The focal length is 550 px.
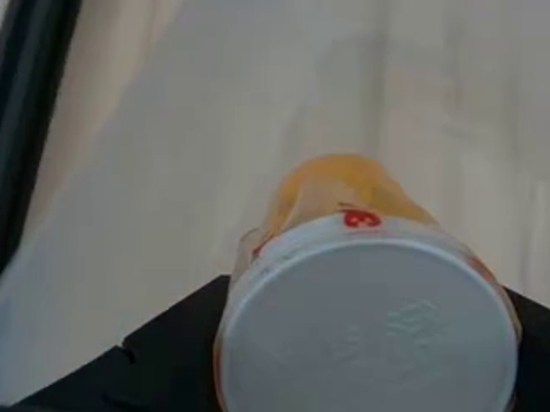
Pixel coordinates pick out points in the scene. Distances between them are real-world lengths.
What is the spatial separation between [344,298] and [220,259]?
0.334ft

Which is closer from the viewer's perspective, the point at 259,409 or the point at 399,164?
the point at 259,409

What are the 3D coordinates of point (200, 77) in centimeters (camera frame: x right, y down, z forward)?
(-2.5, -4.4, 19.3)

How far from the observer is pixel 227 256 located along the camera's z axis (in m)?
0.173

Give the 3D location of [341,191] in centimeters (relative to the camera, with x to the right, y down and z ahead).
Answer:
(1.2, -0.3, 9.9)

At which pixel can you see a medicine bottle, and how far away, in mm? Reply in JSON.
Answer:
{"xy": [366, 346], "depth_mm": 76}

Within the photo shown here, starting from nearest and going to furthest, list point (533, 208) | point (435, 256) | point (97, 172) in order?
point (435, 256)
point (533, 208)
point (97, 172)

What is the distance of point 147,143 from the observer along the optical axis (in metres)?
0.188

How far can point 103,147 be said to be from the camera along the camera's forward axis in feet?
0.623

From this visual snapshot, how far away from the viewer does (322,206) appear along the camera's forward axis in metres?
0.092

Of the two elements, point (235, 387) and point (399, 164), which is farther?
point (399, 164)

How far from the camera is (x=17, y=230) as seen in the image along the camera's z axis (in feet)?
0.613

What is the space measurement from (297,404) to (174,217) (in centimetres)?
11.0

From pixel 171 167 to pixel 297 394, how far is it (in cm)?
11.9

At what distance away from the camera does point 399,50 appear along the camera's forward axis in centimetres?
18.8

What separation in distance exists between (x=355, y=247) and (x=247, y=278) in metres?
0.017

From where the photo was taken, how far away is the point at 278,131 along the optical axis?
0.602ft

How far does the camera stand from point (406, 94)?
183mm
